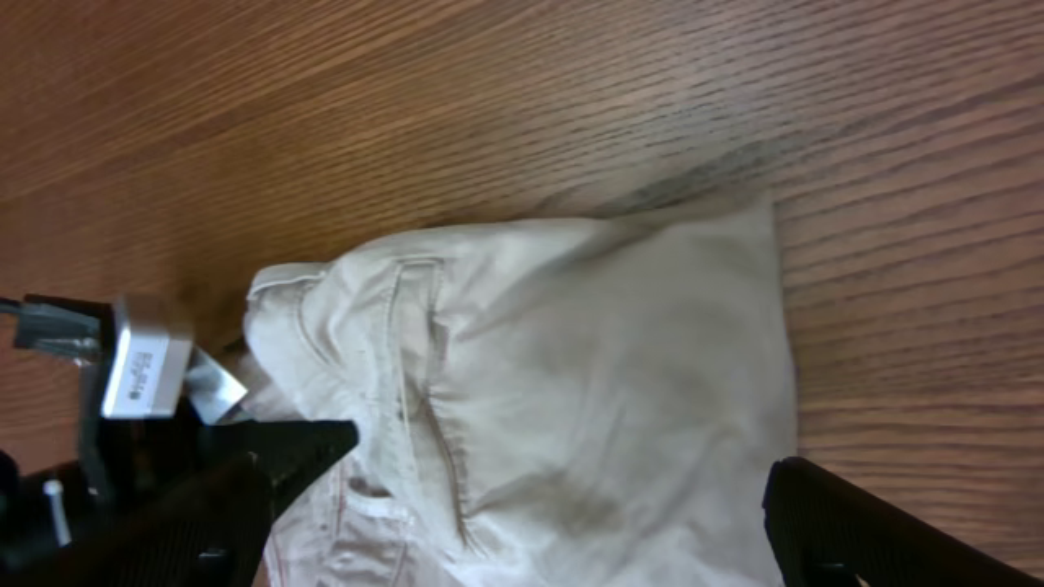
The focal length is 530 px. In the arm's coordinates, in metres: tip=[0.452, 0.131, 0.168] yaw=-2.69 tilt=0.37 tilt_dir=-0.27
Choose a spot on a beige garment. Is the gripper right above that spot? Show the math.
Beige garment: at (548, 357)
Spot straight below the gripper: (614, 305)
Offset right in the image ≈ -0.030 m
Offset up in the image ≈ -0.027 m
Image right, in the arm's axes = (cos(yaw), sin(yaw)) = (cos(-2.69), sin(-2.69)) = (-0.900, -0.436)
Image up, in the arm's axes = (-sin(yaw), cos(yaw)) = (0.436, -0.900)
Move = offset right * image right + offset up * image up = -0.030 * (-0.900, -0.436) + (-0.027) * (0.436, -0.900) = (0.015, 0.037) m
Target = tip + move = (0.452, 0.131) + (0.015, 0.037) = (0.467, 0.168) m
Distance to move = sqrt(0.015^2 + 0.037^2) = 0.040 m
Lined up (within 0.02 m)? 0.040 >= 0.02, so no
